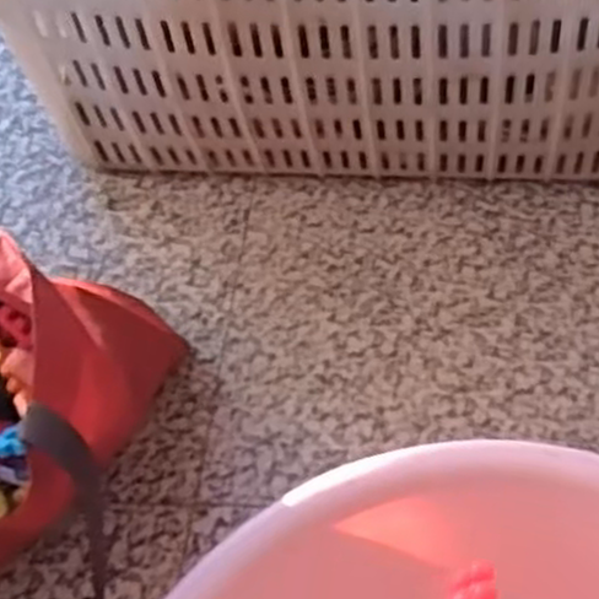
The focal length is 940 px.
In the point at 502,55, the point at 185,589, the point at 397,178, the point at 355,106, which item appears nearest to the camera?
the point at 185,589

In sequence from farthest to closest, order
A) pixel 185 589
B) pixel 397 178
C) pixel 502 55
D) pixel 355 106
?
pixel 397 178
pixel 355 106
pixel 502 55
pixel 185 589

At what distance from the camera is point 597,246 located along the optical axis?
914 mm

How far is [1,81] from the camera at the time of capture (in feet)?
3.798

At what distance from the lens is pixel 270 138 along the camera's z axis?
93.2 cm

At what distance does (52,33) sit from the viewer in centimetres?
86.6

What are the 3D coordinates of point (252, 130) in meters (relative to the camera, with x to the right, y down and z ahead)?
(-0.045, -0.167, 0.923)

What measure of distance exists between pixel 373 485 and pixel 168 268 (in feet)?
1.341

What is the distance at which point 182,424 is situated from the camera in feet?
2.838

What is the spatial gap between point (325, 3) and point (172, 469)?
16.48 inches

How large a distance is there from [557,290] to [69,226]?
0.509 metres

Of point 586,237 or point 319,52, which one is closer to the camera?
point 319,52

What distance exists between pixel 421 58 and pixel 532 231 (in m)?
0.236

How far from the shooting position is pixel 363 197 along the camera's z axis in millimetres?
987

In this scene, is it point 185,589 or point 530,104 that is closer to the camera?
point 185,589

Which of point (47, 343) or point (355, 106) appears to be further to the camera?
point (355, 106)

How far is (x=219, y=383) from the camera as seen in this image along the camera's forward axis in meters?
0.881

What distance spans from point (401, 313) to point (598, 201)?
246mm

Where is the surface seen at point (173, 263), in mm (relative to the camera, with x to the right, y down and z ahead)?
(-124, -38, 969)

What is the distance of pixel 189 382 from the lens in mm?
886

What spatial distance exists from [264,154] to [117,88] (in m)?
0.156

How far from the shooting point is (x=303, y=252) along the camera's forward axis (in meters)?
0.957

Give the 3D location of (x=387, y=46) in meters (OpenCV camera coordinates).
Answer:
(0.076, -0.219, 0.793)
